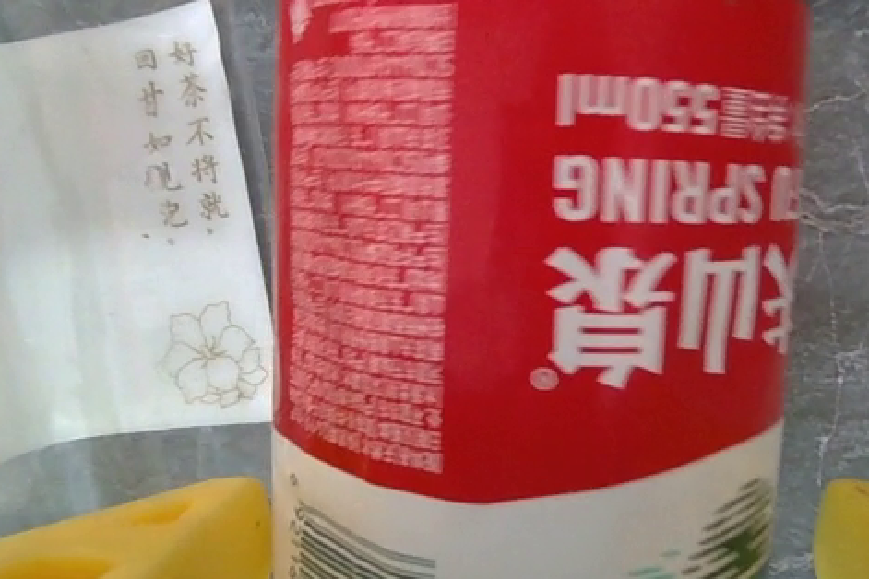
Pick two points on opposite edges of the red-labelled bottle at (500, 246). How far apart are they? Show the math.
Real span ≈ 5.8 cm
Opposite edges: (276, 246), (796, 248)
Span in the image = sqrt((796 - 276)^2 + (248 - 246)^2) = 520 px
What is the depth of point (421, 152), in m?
0.067
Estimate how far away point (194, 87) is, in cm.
13.6
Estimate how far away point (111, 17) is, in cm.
13.8
